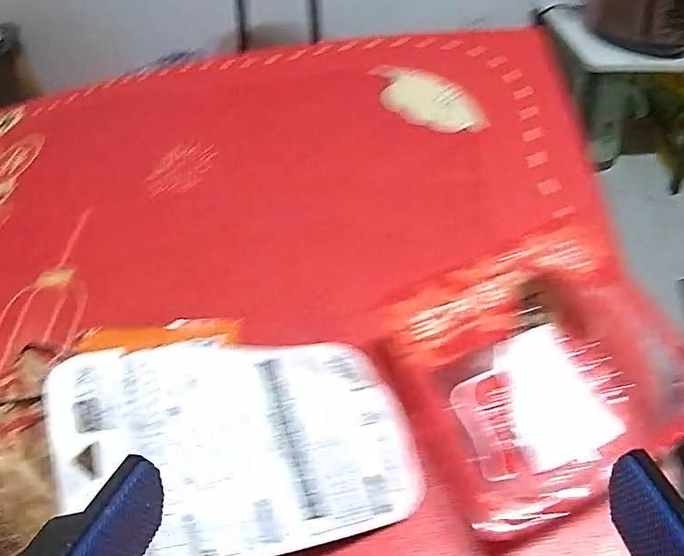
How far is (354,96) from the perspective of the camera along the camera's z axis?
0.496 meters

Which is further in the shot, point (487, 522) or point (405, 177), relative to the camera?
point (405, 177)

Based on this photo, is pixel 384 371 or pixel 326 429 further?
pixel 384 371

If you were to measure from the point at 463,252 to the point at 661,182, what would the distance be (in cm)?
130.1

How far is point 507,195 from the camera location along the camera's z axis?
1.251ft

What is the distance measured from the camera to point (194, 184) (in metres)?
0.452

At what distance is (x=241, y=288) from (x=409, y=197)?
0.445 feet

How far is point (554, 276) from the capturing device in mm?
274

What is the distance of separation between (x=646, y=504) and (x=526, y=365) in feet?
0.700

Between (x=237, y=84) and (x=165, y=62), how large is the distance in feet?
3.231

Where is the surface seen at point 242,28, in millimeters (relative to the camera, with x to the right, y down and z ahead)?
(-211, -515, 1054)

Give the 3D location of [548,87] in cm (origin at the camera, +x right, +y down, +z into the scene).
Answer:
(18.5, -17.5, 45.9)

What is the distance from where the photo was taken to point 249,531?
224mm

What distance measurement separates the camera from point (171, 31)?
131.2 cm

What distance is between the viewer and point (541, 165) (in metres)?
0.397

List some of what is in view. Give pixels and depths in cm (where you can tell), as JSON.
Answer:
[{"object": "white printed packet", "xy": [241, 447], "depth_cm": 24.6}, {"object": "red clear-windowed package", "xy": [538, 402]}]

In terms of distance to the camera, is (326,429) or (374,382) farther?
(374,382)

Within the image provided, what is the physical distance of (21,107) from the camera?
65.7 centimetres
